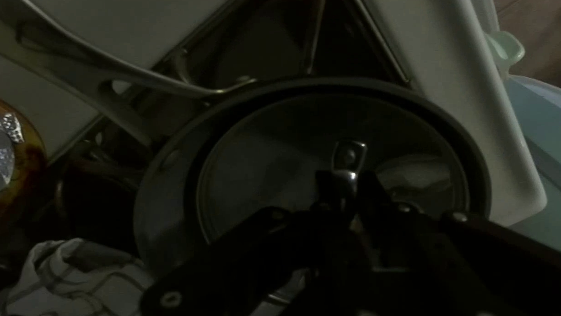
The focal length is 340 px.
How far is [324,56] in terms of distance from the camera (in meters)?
0.23

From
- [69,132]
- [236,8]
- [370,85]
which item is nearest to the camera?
[370,85]

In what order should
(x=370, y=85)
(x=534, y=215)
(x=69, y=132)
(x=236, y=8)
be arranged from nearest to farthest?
(x=370, y=85) < (x=236, y=8) < (x=69, y=132) < (x=534, y=215)

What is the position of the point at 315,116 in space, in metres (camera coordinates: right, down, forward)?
(0.018, -0.022, 0.176)

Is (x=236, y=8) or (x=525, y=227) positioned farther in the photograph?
(x=525, y=227)

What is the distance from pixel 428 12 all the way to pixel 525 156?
0.15 meters

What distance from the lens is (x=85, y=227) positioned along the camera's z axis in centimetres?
25.2

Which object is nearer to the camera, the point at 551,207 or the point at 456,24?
the point at 456,24

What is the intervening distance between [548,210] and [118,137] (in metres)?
0.39

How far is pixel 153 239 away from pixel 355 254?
13.9 centimetres

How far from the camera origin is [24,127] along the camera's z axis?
21.9 centimetres

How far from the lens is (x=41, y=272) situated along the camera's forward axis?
219 mm

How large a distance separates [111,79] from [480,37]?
21.4 centimetres

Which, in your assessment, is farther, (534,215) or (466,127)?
(534,215)

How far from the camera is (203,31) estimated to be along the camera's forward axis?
207 millimetres

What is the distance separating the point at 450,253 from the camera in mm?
94

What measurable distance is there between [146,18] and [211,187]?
107 millimetres

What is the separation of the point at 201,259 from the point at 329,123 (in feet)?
0.35

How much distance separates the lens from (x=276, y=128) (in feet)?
0.59

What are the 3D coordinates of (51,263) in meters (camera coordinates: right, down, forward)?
(-0.151, 0.070, 0.222)

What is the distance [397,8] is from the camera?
0.20m

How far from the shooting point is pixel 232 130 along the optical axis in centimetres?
17.5

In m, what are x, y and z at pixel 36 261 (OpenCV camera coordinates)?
(-0.162, 0.069, 0.223)
